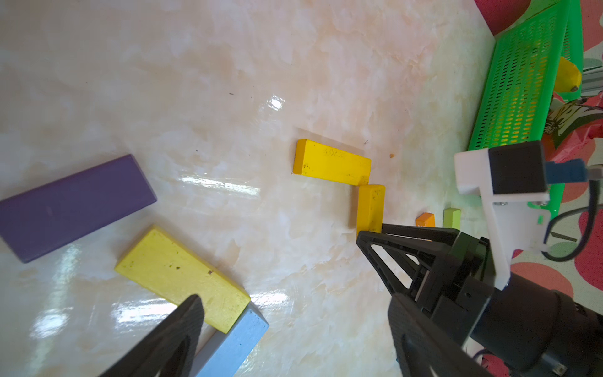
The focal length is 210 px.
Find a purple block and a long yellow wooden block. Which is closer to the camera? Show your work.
Purple block: at (51, 215), depth ~ 10.5 cm
Long yellow wooden block: at (371, 193), depth ~ 21.9 cm
Depths: 10.5 < 21.9
Closer: purple block
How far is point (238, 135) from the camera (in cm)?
16.5
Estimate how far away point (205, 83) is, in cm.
15.0
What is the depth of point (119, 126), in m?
0.13
